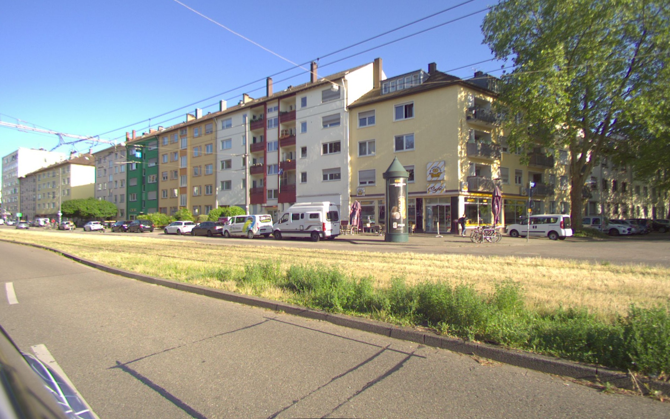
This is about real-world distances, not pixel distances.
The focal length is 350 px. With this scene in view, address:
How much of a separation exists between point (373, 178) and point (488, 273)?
25.7 m

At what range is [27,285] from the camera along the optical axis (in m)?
8.27

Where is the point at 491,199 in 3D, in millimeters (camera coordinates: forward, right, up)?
(31262, 14563, 802)

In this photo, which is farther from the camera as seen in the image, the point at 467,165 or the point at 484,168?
the point at 484,168

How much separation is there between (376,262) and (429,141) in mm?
21645

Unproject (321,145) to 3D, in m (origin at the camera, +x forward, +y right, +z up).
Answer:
(37.14, -0.92, 6.51)

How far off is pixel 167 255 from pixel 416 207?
72.5ft

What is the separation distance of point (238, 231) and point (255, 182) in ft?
51.2

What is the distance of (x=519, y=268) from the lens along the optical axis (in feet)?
30.4

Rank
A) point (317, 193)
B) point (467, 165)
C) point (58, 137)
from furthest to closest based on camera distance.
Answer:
1. point (317, 193)
2. point (467, 165)
3. point (58, 137)

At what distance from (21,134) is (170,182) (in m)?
36.2

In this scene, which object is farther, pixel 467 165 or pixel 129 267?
pixel 467 165

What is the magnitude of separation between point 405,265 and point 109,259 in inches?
407

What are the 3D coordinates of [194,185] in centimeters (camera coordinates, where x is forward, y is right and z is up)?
(5196, -2017, 323)

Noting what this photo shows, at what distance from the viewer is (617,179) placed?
4866 cm

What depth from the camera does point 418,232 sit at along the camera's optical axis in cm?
3072

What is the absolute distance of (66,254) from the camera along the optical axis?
15.3 metres

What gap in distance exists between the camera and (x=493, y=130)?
105ft

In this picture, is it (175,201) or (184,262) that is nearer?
(184,262)

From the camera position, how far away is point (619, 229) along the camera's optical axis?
105ft

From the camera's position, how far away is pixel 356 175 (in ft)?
114

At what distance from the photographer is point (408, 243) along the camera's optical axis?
2149cm

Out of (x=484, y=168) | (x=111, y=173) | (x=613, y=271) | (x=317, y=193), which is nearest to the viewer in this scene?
(x=613, y=271)
